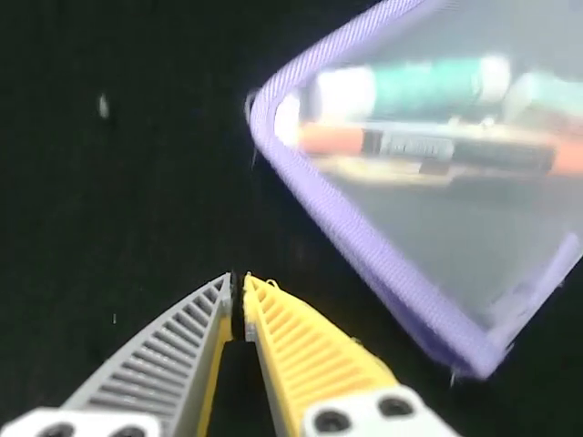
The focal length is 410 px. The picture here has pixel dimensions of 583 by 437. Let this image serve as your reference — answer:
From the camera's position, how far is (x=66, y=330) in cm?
14.5

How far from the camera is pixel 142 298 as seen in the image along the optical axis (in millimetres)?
150

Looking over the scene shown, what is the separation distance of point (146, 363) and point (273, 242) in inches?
3.03

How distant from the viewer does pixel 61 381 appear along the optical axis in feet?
0.47

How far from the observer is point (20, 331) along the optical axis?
144 millimetres

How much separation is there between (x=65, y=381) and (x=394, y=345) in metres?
0.12

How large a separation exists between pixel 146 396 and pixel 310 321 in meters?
0.04

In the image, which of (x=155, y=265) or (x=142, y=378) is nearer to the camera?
(x=142, y=378)

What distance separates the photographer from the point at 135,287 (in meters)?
0.15

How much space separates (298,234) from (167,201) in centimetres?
5.2

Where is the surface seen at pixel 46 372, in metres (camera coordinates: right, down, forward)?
(-0.084, 0.053, 0.142)

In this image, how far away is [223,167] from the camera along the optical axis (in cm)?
16.4

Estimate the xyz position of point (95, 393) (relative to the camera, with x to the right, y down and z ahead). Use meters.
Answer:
(-0.038, 0.034, 0.080)

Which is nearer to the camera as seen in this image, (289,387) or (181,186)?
(289,387)

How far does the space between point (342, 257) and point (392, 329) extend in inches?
1.30

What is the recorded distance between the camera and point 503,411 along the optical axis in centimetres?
15.3

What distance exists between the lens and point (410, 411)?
0.08 m

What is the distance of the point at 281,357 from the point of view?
0.10 metres

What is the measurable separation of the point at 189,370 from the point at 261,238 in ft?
0.25

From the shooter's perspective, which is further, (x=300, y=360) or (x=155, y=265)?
(x=155, y=265)

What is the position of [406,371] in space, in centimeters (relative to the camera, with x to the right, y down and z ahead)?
(4.3, 5.7, 15.4)
